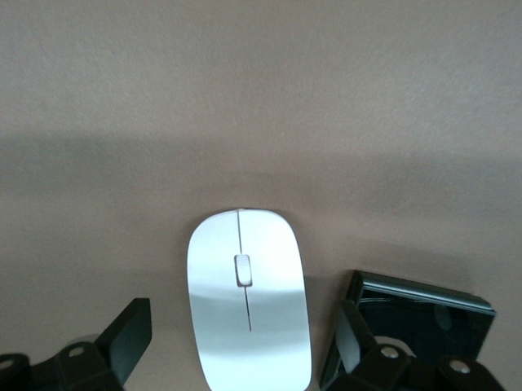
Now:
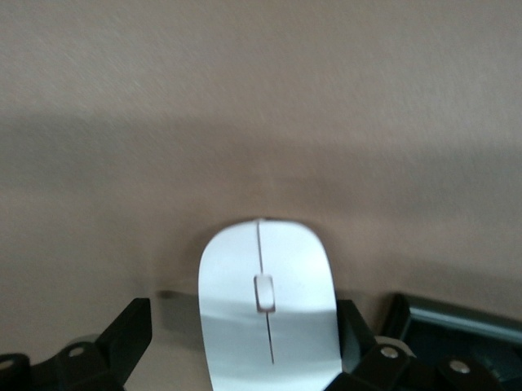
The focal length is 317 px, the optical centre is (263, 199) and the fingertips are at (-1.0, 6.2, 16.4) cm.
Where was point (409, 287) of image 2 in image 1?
[365, 265]
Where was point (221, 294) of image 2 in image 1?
[207, 274]
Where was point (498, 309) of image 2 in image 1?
[441, 282]
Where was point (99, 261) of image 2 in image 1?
[101, 255]
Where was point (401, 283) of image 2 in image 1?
[358, 260]
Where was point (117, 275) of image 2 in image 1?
[117, 267]
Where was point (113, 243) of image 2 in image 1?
[114, 238]
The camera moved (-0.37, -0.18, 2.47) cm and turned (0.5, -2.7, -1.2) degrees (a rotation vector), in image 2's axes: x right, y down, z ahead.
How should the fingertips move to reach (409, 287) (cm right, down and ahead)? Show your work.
Match in image 1: (365, 265)
Lens distortion: small
Without the rotation = (365, 265) rotated by (-0.5, 2.7, 1.2) degrees = (380, 271)
Disparity in x = 380 - 409 = -29 px
Pixels from centre = 380 - 263 = 117 px
Depth = (focal length * move right - pixels from centre * move ahead) / disparity = (317 * (-0.37) - 117 * 2.47) / (-29) = (-117.29 - 288.99) / (-29) = -406.28 / (-29) = 14.0 cm
Right of the camera = (x - centre x) * depth / focal length = (409 - 263) * 14.0 / 317 = 6.4 cm
Down from the camera = (y - centre y) * depth / focal length = (287 - 199) * 14.0 / 317 = 3.9 cm
From the fingertips = (right, down, depth) - fingertips = (6.4, 3.9, 14.0) - (-1.0, 6.2, 16.4) = (7.4, -2.3, -2.4) cm
Between the fingers? no
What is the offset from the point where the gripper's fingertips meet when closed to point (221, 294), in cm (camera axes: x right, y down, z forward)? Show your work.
Match in image 1: (207, 274)
Lens distortion: small
Without the rotation = (207, 274) rotated by (-0.5, 2.7, 1.2) degrees = (221, 275)
Disparity in y = 275 - 294 = -19 px
Pixels from centre = 275 - 199 = 76 px
Depth = (focal length * move down - pixels from centre * move ahead) / disparity = (317 * (-0.18) - 76 * 2.47) / (-19) = (-57.06 - 187.72) / (-19) = -244.78 / (-19) = 12.9 cm
Right of the camera = (x - centre x) * depth / focal length = (221 - 263) * 12.9 / 317 = -1.7 cm
Down from the camera = (y - centre y) * depth / focal length = (294 - 199) * 12.9 / 317 = 3.9 cm
From the fingertips = (right, down, depth) - fingertips = (-1.7, 3.9, 12.9) - (-1.0, 6.2, 16.4) = (-0.7, -2.3, -3.5) cm
Between the fingers? no
